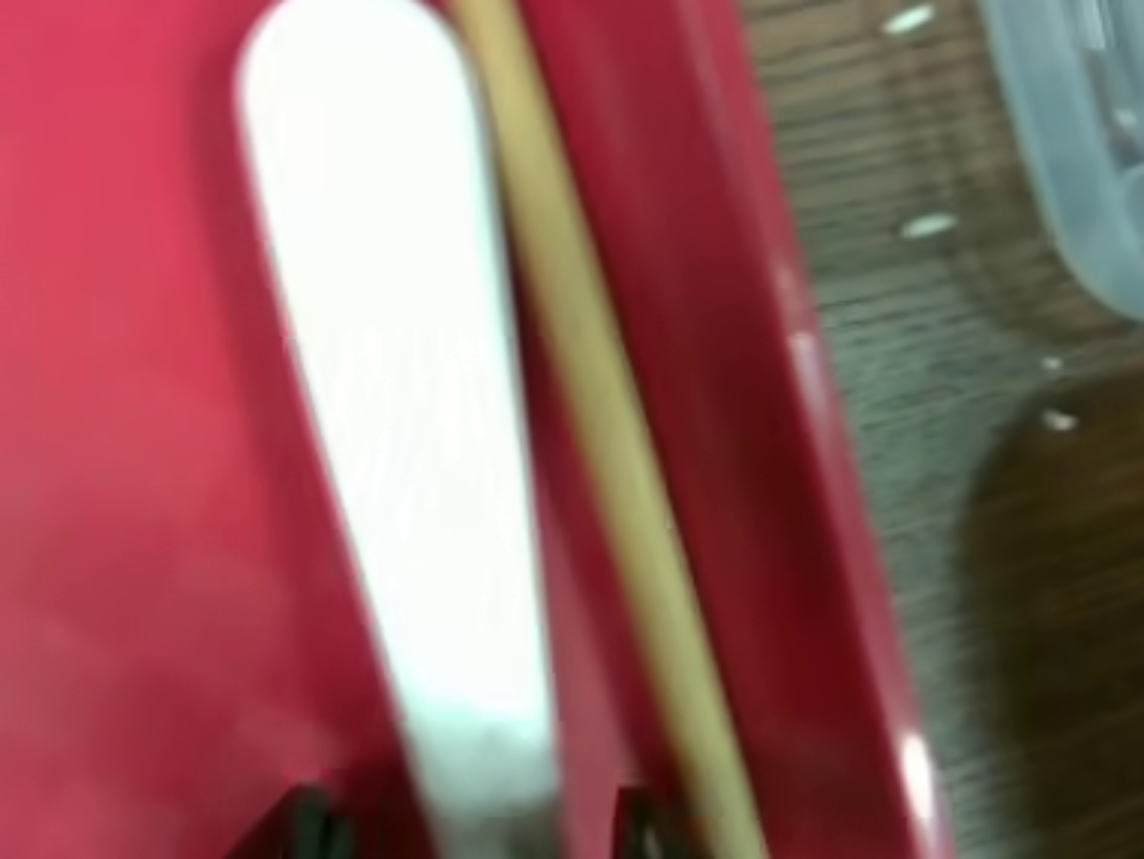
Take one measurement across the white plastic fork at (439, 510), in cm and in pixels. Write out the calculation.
Real size ≈ 1.8 cm
Edges: (343, 526), (530, 496)
Apparent size = sqrt((530 - 343)^2 + (526 - 496)^2) = 189 px
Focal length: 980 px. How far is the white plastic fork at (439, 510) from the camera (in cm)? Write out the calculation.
Distance from the camera = focal length * real size / apparent size = 980 * 1.8 / 189 = 9.3 cm
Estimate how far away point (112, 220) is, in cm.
9.0
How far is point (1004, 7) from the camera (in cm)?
11.5
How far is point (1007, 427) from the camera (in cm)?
12.3
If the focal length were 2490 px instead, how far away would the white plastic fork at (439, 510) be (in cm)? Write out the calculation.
Distance from the camera = focal length * real size / apparent size = 2490 * 1.8 / 189 = 23.7 cm
